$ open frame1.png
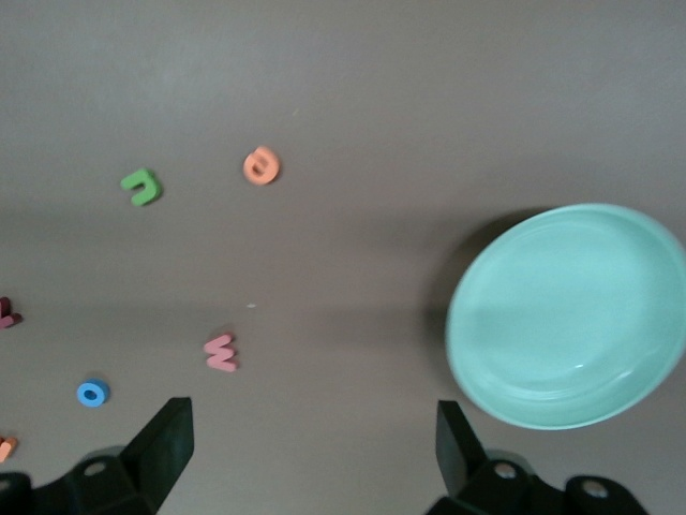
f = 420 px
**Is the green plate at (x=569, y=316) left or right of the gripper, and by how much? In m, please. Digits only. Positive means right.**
+0.206

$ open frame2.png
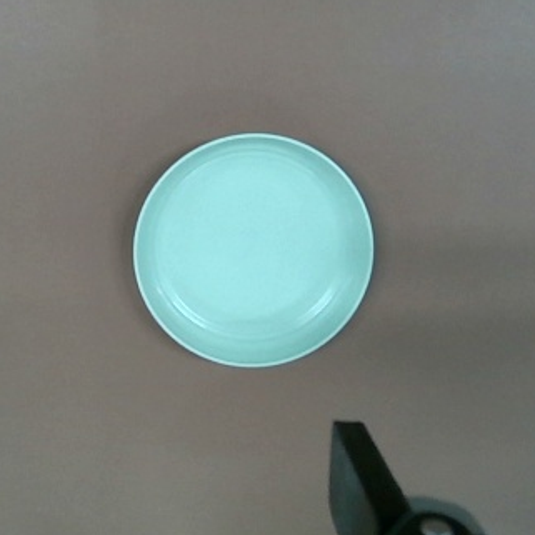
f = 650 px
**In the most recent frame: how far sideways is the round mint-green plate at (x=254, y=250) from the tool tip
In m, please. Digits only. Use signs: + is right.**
+0.070

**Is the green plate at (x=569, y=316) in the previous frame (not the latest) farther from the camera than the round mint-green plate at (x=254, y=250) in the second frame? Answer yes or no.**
no

